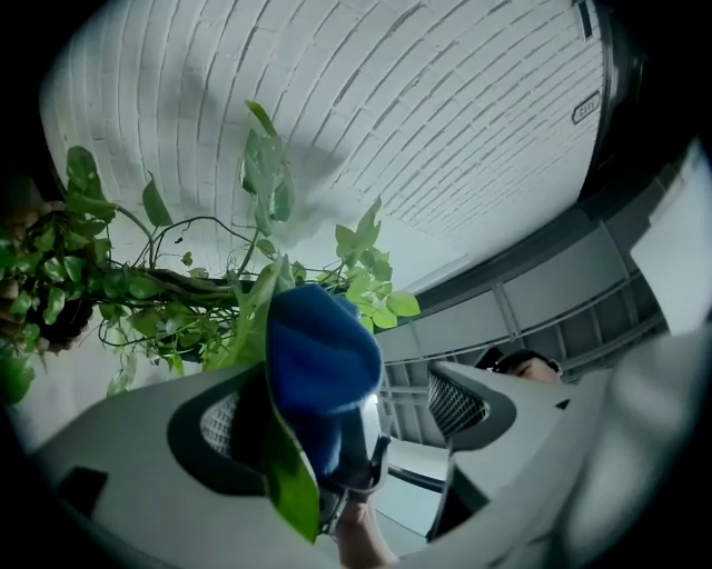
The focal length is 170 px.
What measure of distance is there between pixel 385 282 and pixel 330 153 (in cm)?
55.5

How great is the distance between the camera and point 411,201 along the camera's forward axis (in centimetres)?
74.3

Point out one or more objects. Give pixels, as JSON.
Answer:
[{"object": "leaf", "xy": [285, 477]}, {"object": "cloth", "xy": [323, 356]}]

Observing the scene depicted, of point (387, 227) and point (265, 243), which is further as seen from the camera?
point (387, 227)

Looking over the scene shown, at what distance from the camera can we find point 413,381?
8.917 feet

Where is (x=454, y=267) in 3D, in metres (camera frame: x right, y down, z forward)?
(1.040, -0.166, 1.596)

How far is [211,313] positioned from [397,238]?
3.233 feet

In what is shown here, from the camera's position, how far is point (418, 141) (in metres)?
0.466

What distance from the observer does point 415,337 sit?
94.09 inches

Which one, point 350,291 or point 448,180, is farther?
point 448,180

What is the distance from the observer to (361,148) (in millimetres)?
468

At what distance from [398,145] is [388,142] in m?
0.039

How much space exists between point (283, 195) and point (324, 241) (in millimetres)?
569

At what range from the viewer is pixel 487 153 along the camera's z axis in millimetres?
509

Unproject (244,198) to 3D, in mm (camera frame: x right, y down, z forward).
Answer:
(-414, -320, 525)

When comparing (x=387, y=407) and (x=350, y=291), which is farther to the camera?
(x=387, y=407)

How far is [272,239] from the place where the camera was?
76.3 cm

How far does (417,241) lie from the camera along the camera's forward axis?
1095 mm
